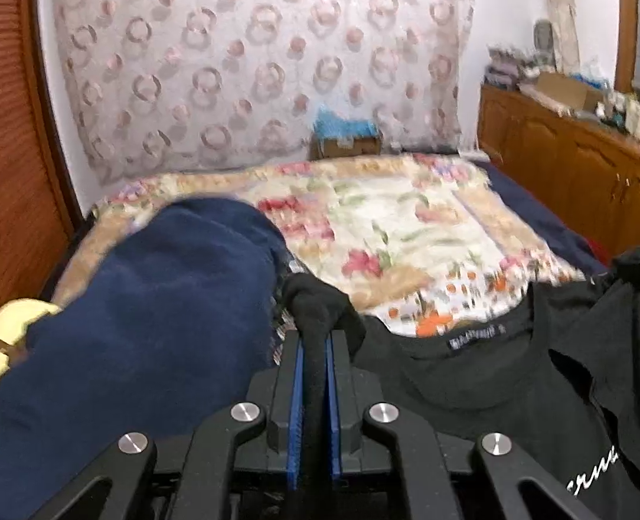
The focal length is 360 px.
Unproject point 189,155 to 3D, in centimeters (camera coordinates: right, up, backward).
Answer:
(-67.7, 54.1, -176.6)

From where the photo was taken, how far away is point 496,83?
1700 millimetres

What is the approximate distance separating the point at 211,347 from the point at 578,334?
0.923ft

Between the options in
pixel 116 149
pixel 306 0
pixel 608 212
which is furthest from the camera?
pixel 116 149

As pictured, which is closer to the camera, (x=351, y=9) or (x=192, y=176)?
(x=192, y=176)

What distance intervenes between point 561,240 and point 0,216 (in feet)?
4.613

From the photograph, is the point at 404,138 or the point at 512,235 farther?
the point at 404,138

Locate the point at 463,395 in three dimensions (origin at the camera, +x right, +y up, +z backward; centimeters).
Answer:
(10.1, -9.5, -23.2)

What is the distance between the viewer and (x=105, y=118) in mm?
1553

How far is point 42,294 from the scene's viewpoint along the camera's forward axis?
2.267 feet

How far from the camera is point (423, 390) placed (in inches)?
9.40

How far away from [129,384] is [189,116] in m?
1.784

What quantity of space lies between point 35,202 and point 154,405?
0.922 meters

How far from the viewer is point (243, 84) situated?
1.623m

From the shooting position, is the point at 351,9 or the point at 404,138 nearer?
the point at 351,9

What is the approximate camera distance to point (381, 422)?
0.228ft

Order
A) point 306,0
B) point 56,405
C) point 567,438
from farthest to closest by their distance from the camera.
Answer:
1. point 306,0
2. point 567,438
3. point 56,405

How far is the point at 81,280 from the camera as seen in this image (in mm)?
698

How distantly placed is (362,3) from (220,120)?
0.937 metres

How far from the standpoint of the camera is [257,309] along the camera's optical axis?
19.3 cm

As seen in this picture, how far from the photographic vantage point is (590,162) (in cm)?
118.4

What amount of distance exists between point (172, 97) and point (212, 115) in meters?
0.228

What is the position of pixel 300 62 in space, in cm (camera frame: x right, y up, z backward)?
(-9.5, 97.2, -161.8)
